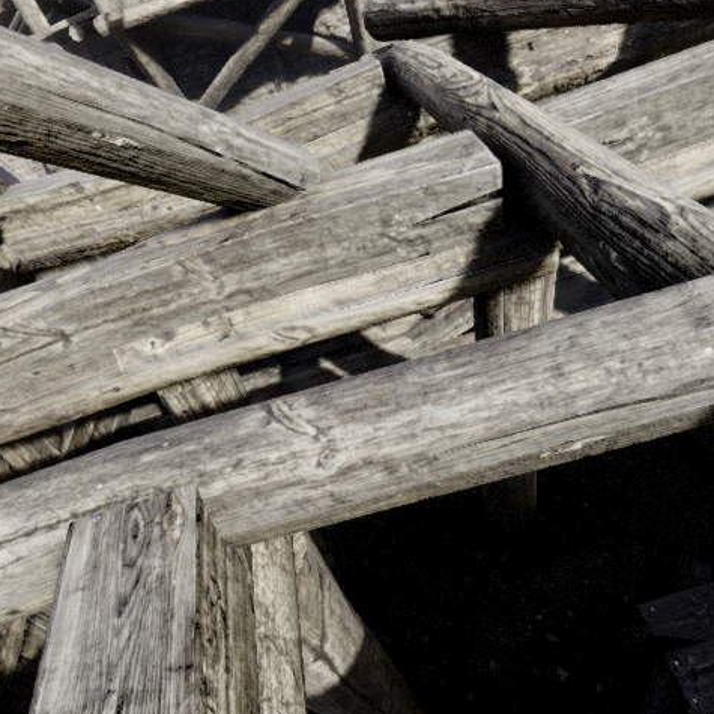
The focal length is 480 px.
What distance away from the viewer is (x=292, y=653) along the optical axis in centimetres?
156

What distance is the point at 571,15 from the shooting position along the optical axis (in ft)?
11.6

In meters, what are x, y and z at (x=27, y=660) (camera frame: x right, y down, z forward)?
(-2.68, 2.46, 4.08)

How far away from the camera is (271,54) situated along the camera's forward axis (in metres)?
11.1

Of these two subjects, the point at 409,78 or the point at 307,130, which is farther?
the point at 307,130

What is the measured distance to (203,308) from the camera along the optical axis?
2.71 m

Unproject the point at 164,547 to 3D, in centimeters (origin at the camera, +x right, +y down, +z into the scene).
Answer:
(-50, 49, 127)

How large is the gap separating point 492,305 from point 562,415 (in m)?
2.00

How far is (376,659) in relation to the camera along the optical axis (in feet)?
10.1

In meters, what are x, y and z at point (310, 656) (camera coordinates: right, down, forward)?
(-0.21, 1.34, 2.26)

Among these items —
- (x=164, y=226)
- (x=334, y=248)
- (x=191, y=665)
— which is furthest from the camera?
(x=164, y=226)

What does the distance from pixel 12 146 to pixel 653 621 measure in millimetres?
5228

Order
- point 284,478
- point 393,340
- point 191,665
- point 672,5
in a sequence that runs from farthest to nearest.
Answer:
1. point 393,340
2. point 672,5
3. point 284,478
4. point 191,665

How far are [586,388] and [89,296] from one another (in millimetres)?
2432

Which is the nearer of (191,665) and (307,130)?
(191,665)

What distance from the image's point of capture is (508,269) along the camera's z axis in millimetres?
2728

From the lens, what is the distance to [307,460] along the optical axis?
1.36 m

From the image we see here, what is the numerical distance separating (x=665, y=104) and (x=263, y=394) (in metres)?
5.07

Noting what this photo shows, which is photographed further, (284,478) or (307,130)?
(307,130)

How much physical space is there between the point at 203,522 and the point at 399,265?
5.88 feet

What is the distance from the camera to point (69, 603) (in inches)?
48.8

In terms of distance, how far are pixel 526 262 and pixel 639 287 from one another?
1.10m

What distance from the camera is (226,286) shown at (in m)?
2.64
